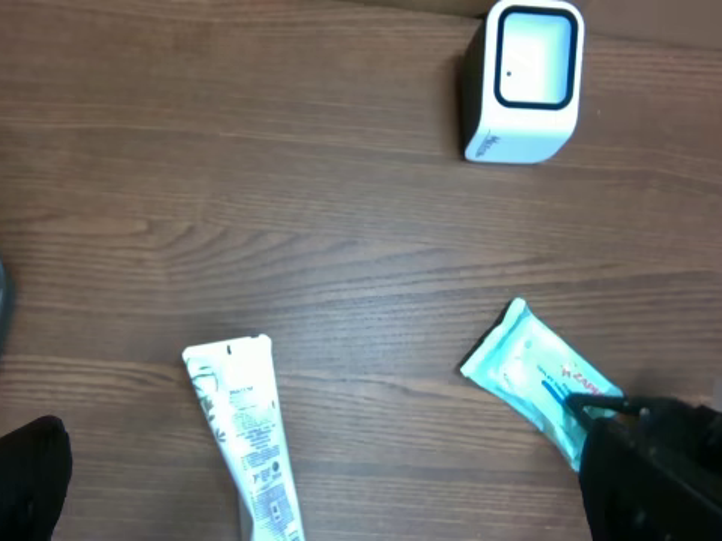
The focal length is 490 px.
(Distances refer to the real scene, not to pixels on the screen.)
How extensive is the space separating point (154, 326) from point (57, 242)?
11.2 cm

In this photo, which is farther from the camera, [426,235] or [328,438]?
[426,235]

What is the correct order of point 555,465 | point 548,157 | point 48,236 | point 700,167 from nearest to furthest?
point 48,236 → point 555,465 → point 548,157 → point 700,167

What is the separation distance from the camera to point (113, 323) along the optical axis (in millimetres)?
393

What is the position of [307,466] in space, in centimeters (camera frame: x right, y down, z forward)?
(-4.4, 16.1, 39.8)

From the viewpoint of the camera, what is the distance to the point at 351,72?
48.4 centimetres

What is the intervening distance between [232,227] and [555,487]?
1.185 feet

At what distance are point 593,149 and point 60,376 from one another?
1.773ft

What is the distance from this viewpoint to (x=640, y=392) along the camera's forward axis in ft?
1.528

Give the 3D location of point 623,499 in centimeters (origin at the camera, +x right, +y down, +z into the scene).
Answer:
(4.1, 3.6, 8.0)

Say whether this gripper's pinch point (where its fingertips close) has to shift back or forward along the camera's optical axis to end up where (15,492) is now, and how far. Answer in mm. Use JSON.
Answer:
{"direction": "back", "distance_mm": 21}

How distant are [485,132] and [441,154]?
0.052m

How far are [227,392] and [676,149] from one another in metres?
0.509

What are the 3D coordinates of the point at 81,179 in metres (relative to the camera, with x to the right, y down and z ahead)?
(-0.248, -0.081, 0.413)

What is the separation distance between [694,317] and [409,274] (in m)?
0.281

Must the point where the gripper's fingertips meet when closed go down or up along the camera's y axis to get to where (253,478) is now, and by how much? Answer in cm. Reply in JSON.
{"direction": "down", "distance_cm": 11.6}

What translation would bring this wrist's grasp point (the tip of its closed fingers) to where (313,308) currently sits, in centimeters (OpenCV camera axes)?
(-3.3, 0.0, 33.2)

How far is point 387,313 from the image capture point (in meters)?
0.438

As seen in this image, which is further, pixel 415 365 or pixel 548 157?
pixel 548 157

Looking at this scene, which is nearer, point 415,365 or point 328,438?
point 328,438

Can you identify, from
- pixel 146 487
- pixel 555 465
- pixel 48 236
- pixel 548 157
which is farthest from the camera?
pixel 548 157

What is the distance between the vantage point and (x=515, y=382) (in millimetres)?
426

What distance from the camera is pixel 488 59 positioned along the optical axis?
425 millimetres

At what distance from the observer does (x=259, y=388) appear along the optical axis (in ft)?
1.247

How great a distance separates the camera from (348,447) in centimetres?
40.7

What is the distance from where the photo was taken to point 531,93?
17.06 inches

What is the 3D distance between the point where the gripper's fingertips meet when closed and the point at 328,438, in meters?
0.329
